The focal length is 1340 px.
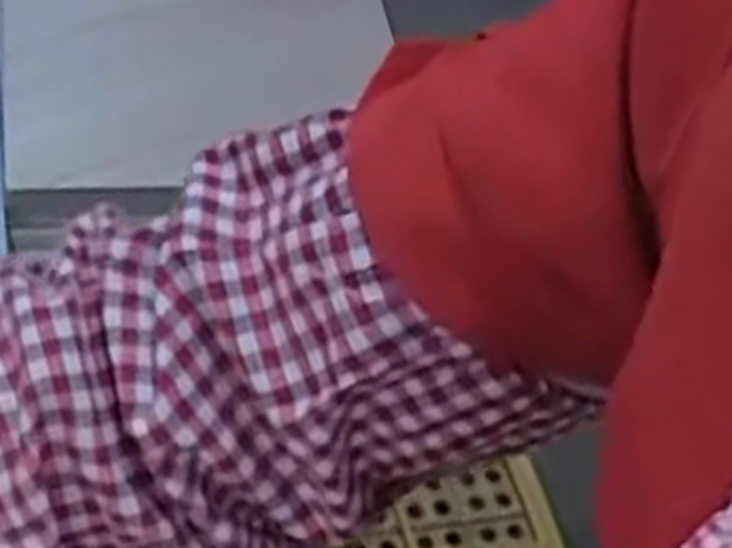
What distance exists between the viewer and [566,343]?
12.44 inches

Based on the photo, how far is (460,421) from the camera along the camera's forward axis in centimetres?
34.0

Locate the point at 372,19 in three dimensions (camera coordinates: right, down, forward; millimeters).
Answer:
(3, -126, 668)

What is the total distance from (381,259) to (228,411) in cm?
7.1

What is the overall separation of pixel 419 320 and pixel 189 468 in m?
0.082

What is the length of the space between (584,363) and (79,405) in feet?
0.419

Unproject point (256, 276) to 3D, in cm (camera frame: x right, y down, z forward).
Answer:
(-2.9, 0.1, 34.7)

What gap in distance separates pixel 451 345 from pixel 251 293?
0.057 m

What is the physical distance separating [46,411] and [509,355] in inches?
4.73

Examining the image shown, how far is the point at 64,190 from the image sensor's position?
55.5cm

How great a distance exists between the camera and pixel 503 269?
29.9 centimetres

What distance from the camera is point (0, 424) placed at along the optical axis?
0.352 metres

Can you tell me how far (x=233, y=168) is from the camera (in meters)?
0.364

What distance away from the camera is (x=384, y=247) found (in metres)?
0.318

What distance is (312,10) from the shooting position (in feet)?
2.194

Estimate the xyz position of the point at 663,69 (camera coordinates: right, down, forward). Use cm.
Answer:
(5.5, -3.8, 26.1)

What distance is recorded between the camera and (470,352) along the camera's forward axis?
319 millimetres

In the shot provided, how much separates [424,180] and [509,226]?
0.027 meters
